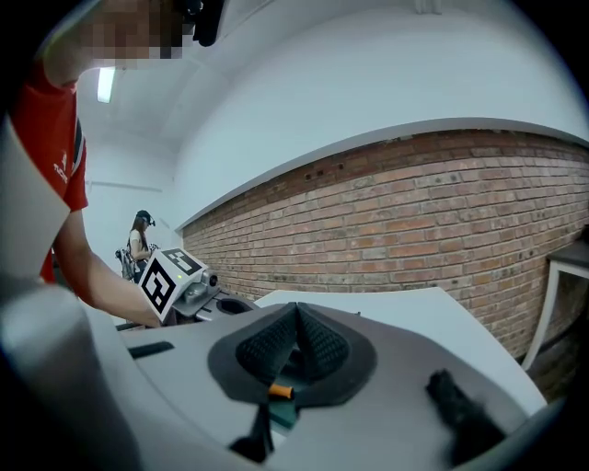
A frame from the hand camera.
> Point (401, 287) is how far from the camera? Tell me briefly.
Point (401, 287) has a depth from the camera of 531 mm.
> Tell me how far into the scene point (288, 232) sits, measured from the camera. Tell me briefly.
The photo places point (288, 232) at a depth of 850 mm.
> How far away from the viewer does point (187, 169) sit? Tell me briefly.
Along the camera's viewing axis, point (187, 169) is 1512 mm out.
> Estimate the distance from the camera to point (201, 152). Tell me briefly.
The camera is separated from point (201, 152) by 1278 mm.
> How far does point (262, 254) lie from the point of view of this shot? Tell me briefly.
Point (262, 254) has a depth from the camera of 968 mm.
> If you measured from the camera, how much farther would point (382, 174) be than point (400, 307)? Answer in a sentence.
Point (382, 174) is farther from the camera than point (400, 307) by 186 mm.
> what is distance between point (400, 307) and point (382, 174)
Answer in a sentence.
A straight line from point (400, 307) to point (382, 174) would be 570 mm long.
